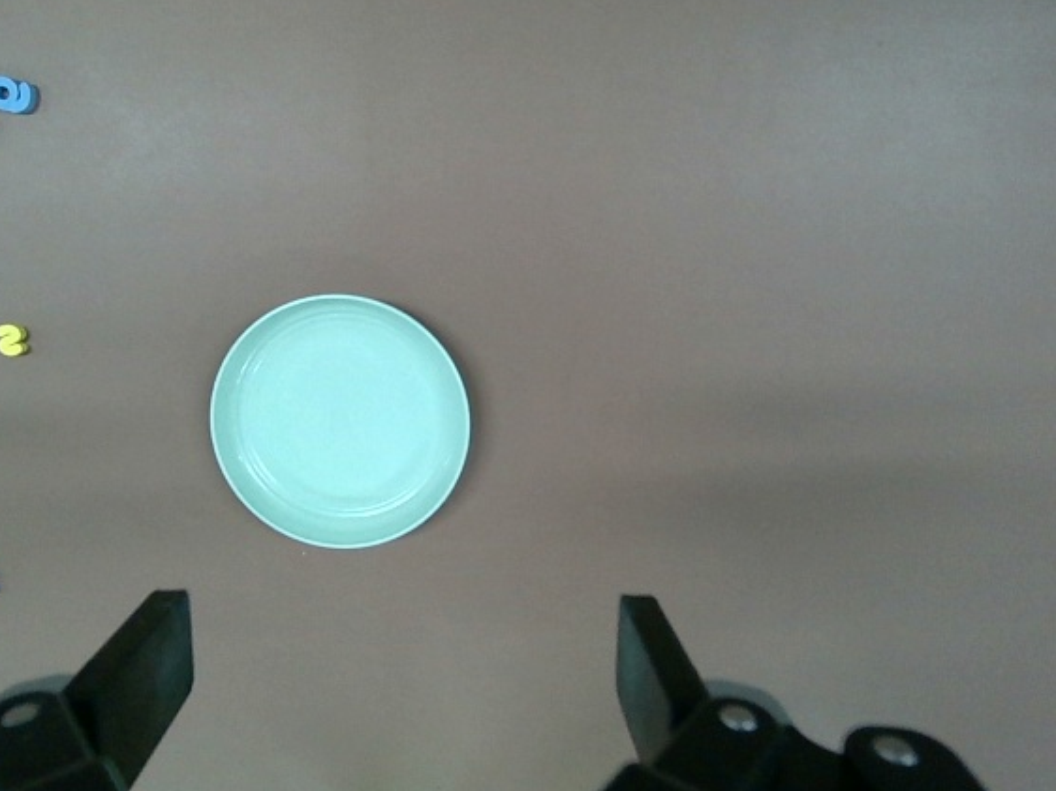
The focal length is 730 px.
The real-world width of the blue plate at [339, 399] is close to 198 mm.
